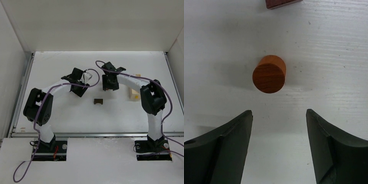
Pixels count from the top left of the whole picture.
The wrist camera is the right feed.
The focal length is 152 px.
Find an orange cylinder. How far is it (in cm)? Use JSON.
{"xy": [269, 74], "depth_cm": 13.1}
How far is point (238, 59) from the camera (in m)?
0.15
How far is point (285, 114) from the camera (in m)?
0.18
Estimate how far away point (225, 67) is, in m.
0.16
